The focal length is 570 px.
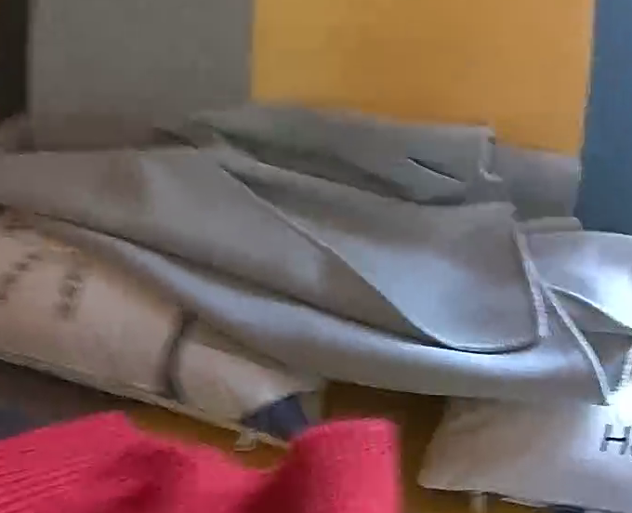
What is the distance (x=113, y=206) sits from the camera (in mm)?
551

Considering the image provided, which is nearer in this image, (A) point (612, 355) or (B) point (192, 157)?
(A) point (612, 355)

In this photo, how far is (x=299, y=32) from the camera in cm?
63.0

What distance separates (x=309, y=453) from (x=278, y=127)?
46.5 cm

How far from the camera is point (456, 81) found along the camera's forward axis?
59.3cm

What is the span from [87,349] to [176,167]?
0.211m

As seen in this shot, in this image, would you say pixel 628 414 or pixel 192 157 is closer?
pixel 628 414

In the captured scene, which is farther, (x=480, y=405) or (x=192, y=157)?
(x=192, y=157)

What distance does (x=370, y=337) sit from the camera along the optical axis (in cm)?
43.3

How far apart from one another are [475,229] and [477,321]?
0.125 m

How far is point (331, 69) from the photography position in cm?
63.1

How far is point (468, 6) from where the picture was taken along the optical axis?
0.569 metres

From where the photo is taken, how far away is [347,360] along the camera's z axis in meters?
0.437

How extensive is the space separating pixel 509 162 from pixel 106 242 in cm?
40.9

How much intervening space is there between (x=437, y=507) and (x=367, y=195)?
11.50 inches

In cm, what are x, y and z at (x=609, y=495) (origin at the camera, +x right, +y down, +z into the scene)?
(23.3, 17.0, 37.4)

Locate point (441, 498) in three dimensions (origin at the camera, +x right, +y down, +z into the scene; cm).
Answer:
(10.4, 18.9, 42.3)

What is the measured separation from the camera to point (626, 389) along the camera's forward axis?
0.380m

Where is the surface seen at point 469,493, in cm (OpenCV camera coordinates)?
(12.6, 18.2, 41.6)

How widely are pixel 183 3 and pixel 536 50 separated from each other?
1.356 feet

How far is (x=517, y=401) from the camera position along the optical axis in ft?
1.327
